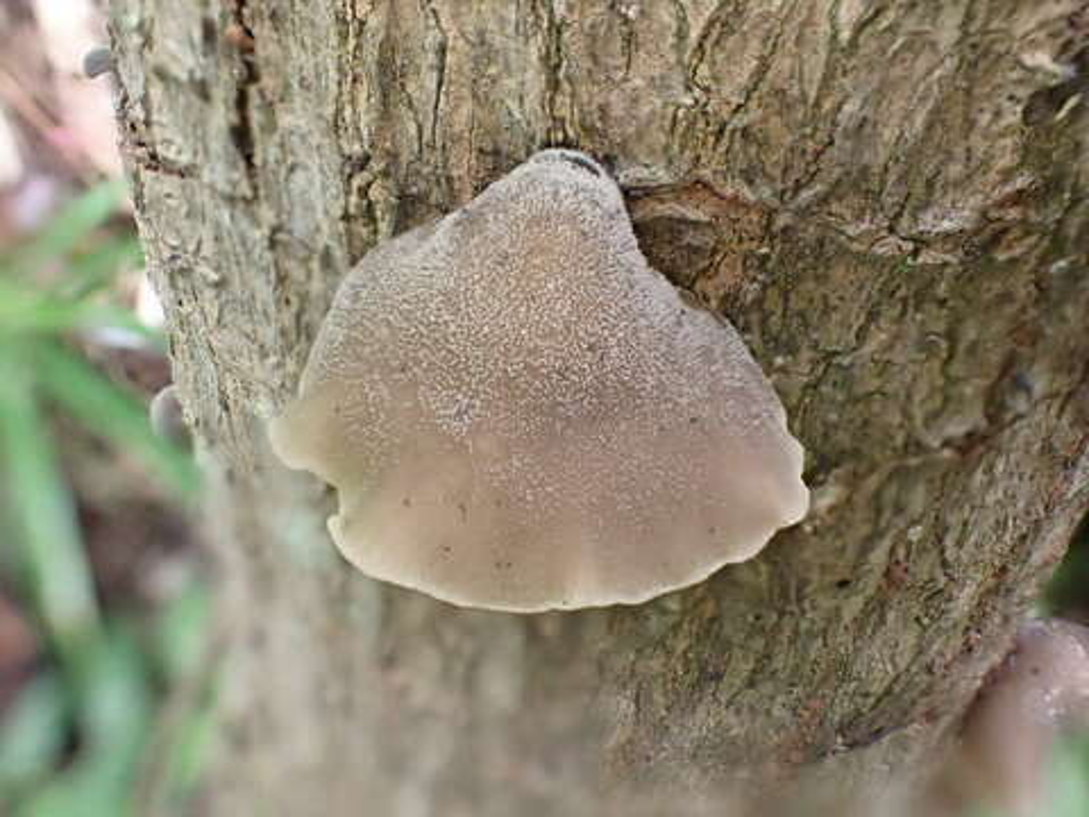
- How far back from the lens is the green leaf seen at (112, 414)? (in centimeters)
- About 35.9 cm
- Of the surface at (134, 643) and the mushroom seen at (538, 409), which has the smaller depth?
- The mushroom seen at (538, 409)
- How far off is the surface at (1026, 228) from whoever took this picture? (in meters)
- About 0.165 m
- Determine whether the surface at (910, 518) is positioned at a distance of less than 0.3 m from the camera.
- Yes
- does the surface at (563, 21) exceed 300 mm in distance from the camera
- No
